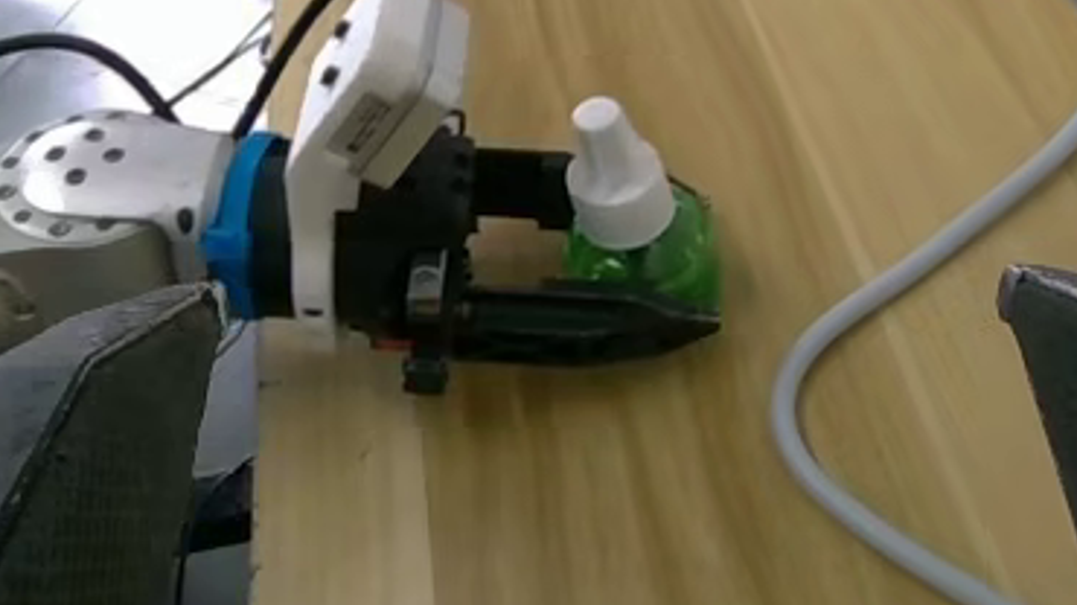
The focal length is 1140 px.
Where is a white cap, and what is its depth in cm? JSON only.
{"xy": [621, 193], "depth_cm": 33.1}
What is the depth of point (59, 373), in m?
0.08
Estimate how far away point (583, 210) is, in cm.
33.7
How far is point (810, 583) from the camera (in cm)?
29.6
